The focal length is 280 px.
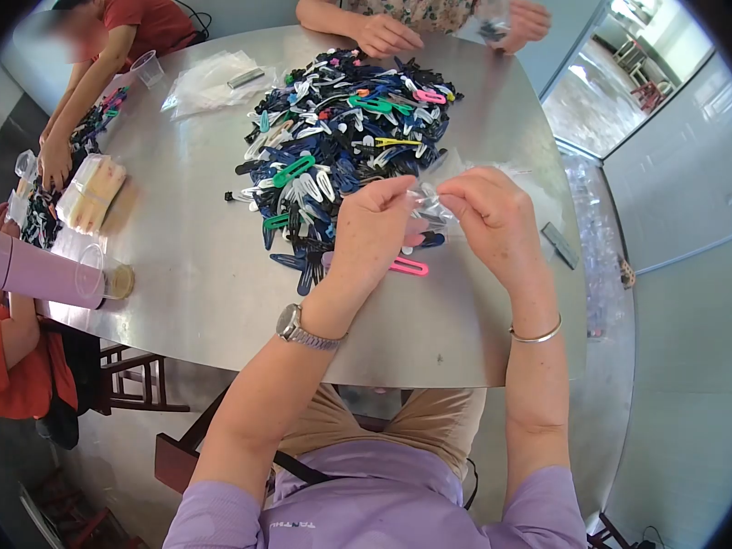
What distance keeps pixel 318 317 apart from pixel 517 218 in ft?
0.590

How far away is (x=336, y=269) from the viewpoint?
9.18 inches

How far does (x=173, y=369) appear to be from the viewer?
3.339ft

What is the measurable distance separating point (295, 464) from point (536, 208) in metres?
0.525

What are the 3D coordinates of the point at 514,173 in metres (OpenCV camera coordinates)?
(0.211, -0.147, 0.343)

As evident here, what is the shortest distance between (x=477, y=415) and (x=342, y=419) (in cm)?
25.3

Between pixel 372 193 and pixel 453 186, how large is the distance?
0.234 ft

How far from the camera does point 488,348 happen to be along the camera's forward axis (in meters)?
0.351

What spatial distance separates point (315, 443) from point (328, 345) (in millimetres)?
279

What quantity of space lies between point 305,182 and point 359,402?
36.23 inches

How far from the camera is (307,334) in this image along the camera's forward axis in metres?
0.229

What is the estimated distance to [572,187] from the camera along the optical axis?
639 millimetres

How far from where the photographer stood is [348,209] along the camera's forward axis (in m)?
0.240

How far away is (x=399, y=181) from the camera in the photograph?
10.32 inches

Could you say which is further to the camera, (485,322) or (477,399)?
(477,399)

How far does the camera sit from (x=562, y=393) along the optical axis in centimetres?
22.6

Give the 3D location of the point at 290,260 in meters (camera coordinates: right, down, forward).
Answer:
(-0.087, -0.016, 0.316)

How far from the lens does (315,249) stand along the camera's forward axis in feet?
1.010

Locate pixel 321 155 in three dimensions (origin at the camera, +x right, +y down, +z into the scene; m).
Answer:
(-0.056, -0.150, 0.328)

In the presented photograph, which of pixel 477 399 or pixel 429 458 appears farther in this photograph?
pixel 477 399
